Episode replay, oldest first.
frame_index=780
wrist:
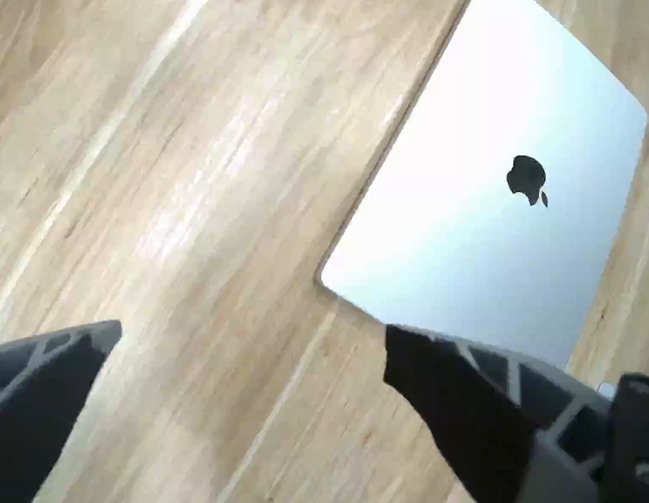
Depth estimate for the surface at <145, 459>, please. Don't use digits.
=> Twenty-six centimetres
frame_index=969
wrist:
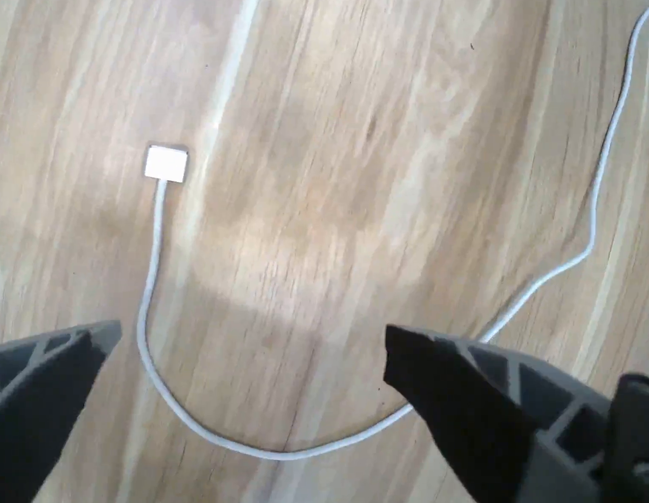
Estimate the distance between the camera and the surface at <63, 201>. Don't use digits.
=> Fifteen centimetres
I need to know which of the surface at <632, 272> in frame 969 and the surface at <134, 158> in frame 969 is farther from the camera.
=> The surface at <632, 272> in frame 969
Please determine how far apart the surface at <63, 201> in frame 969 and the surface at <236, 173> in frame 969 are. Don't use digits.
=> Eight centimetres
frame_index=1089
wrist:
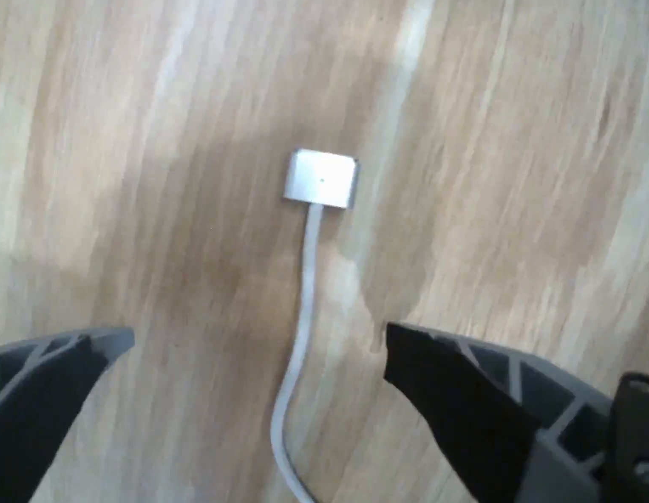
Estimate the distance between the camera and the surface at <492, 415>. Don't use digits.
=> Eight centimetres
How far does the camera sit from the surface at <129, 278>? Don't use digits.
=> Eleven centimetres
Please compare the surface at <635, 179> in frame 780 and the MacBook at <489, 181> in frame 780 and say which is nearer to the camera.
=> The MacBook at <489, 181> in frame 780
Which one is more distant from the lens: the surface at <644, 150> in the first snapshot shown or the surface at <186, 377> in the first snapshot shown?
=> The surface at <644, 150> in the first snapshot shown
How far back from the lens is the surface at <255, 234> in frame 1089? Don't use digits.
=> Eleven centimetres
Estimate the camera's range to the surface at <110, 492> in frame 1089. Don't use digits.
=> Twelve centimetres
